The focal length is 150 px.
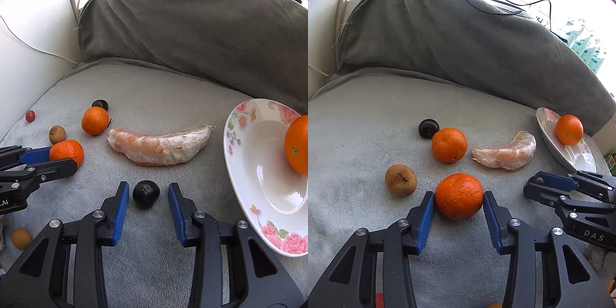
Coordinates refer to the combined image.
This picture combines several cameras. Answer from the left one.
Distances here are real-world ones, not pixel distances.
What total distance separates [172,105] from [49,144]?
0.611 feet

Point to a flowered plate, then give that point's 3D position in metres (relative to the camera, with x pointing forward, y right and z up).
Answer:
(241,151), at (0.118, 0.081, 0.002)

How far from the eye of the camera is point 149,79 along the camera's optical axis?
0.235 m

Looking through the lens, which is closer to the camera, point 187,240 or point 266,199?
point 187,240

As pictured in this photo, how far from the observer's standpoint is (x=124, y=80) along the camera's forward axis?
0.244 m

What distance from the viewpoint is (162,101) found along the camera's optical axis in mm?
195

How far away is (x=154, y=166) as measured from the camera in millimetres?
141

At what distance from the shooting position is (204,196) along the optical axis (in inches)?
4.69

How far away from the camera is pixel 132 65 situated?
283mm

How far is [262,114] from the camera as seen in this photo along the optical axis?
5.36 inches

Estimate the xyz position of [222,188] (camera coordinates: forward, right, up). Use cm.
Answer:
(12.0, 6.2, -3.1)

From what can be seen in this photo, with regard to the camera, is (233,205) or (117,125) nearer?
(233,205)

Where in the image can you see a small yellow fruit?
[21,238]

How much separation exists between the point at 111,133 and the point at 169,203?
92 millimetres

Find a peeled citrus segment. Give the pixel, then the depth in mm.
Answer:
[158,147], 125 mm

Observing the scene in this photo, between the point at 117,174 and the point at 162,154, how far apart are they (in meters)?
0.050

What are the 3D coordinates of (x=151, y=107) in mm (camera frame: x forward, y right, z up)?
(191, -3, 63)

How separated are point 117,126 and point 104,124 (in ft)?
0.063

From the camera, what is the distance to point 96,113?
0.158 meters

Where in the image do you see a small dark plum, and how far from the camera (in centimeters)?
(146, 194), 11.0 centimeters
